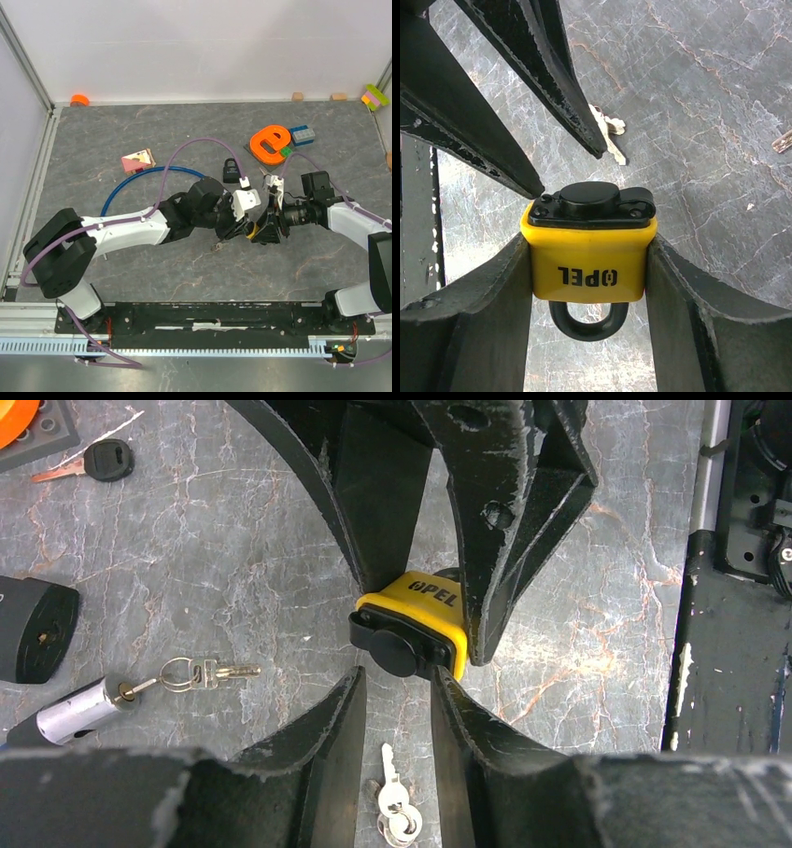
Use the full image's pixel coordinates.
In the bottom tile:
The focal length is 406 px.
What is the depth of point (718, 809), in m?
0.031
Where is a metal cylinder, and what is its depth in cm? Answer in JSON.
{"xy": [75, 709], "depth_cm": 20.9}
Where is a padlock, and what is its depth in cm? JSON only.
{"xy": [410, 625], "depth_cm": 15.2}
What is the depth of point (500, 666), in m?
0.245
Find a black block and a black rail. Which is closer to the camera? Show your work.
Black block: pixel (33, 629), depth ~ 21.4 cm
Black rail: pixel (724, 681), depth ~ 24.8 cm
Comparison: 21.4 < 24.8
Answer: black block
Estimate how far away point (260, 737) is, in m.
0.235
